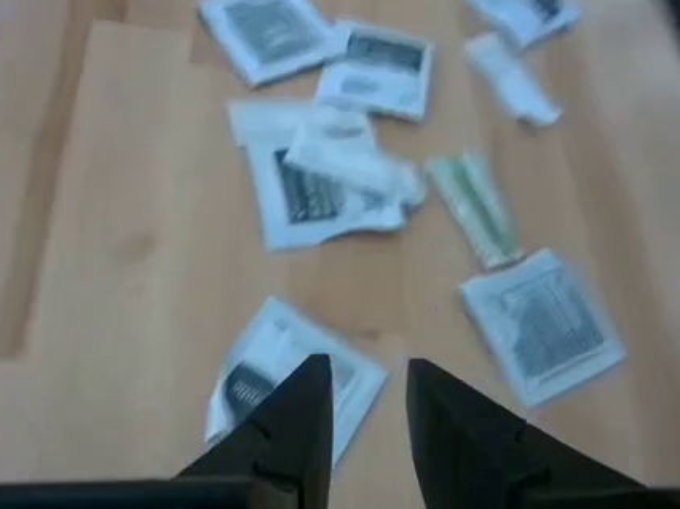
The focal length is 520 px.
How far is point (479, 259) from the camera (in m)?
0.21
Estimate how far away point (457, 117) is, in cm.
24.1
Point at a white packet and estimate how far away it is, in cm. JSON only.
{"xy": [548, 331], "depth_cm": 20.2}
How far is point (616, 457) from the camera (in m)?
0.19
